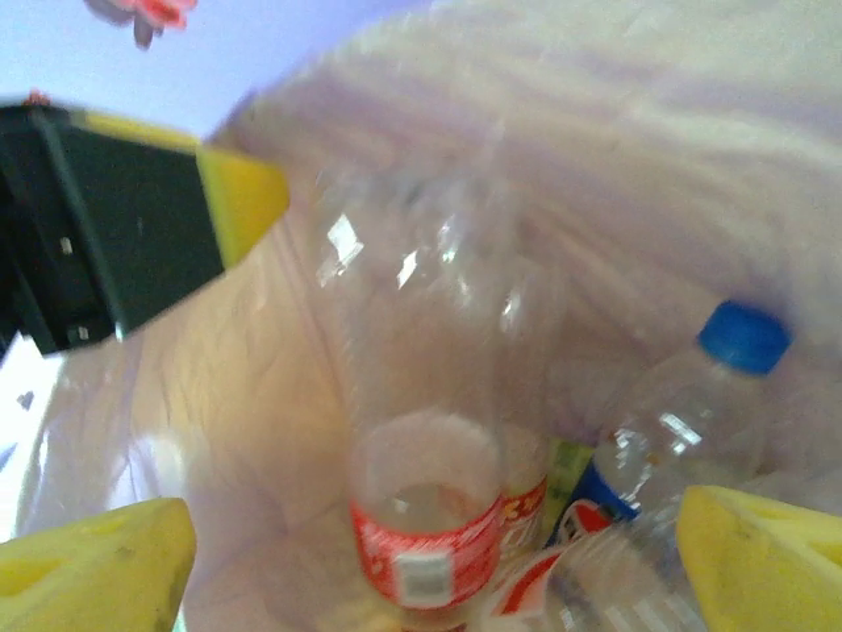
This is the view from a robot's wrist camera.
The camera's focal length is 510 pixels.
1. Depth reading at the blurred red-banded bottle @ [421, 514]? Answer in centimeters. Format: JSON
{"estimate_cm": 18.4}
2. Please report the left/right offset of the blurred red-banded bottle @ [421, 514] from the gripper. Answer in centimeters. Format: JSON Count right as positive.
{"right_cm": -0.3}
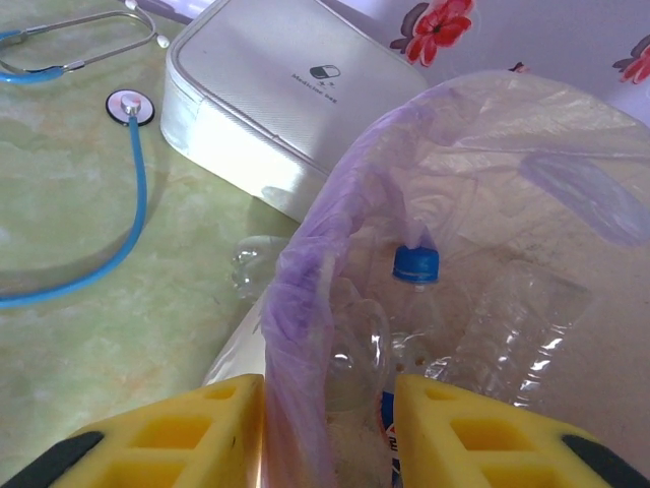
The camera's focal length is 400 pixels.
3. Depth reading at the crumpled liner @ [305, 285]? Answer in centimeters. Format: JSON
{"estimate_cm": 8.2}
4. Please report the left/right offset of the blue-capped bottle @ [416, 264] from the gripper. Answer in centimeters. Format: JSON Count right as positive.
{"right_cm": 5.8}
